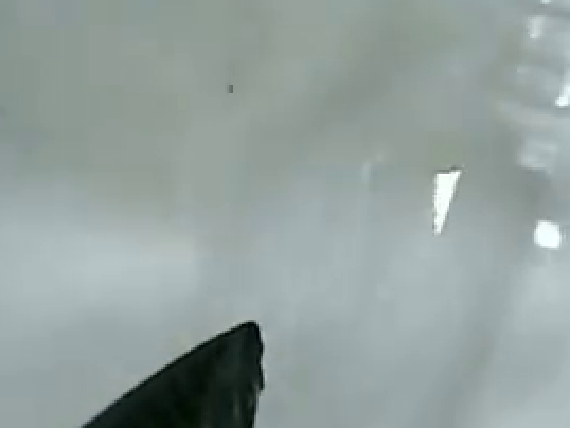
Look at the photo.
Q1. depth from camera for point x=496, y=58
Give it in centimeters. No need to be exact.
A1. Roughly 13 cm.

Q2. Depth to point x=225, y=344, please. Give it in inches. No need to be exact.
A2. The camera is 5 in from point x=225, y=344.

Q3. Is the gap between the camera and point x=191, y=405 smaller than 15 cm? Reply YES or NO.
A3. YES

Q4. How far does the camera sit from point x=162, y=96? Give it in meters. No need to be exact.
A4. Roughly 0.13 m from the viewpoint.

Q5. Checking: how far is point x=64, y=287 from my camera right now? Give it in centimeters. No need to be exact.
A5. Maybe 15 cm.

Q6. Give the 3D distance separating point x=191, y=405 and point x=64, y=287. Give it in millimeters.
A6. My estimate is 42 mm.

